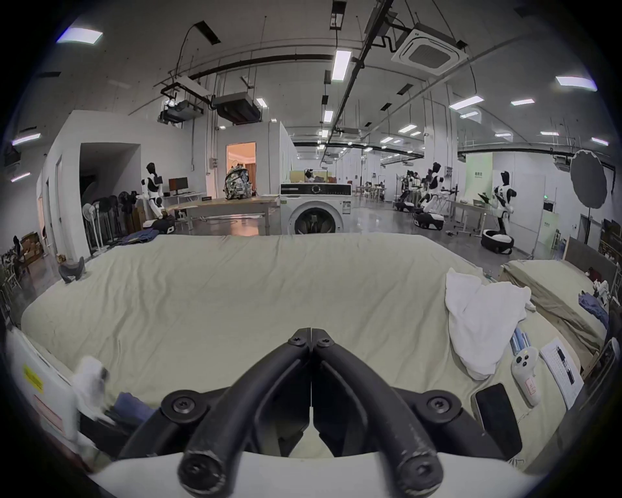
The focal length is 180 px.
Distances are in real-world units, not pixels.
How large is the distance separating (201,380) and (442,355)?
43.0 cm

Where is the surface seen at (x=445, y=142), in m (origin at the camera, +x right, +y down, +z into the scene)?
(4.638, -3.690, 4.530)

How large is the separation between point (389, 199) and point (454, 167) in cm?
292.9

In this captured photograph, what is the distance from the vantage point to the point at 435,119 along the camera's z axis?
171.36 inches

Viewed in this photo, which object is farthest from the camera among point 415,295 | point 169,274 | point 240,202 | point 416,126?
point 416,126

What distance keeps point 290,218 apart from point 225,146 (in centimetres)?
596.1

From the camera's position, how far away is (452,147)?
4509 millimetres

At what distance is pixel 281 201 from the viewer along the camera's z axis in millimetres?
1439

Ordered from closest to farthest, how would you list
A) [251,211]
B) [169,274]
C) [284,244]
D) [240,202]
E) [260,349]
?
[260,349]
[169,274]
[284,244]
[240,202]
[251,211]

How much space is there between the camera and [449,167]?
4764 millimetres

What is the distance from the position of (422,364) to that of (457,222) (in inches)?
235.72

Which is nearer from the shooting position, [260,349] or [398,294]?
[260,349]

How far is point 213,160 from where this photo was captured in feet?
17.675

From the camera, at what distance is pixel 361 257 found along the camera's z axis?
0.688 metres

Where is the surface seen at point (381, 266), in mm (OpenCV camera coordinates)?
(245, 61, 610)

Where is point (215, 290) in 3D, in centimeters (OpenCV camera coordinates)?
(-26.8, 11.7, 46.6)

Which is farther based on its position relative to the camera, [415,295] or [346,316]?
[415,295]

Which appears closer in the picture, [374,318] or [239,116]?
[374,318]

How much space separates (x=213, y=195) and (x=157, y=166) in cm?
229.5

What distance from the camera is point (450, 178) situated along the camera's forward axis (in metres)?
4.862

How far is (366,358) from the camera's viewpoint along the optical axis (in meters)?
0.280

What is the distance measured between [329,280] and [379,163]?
297.69 inches

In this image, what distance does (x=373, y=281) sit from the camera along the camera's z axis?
51.9 centimetres
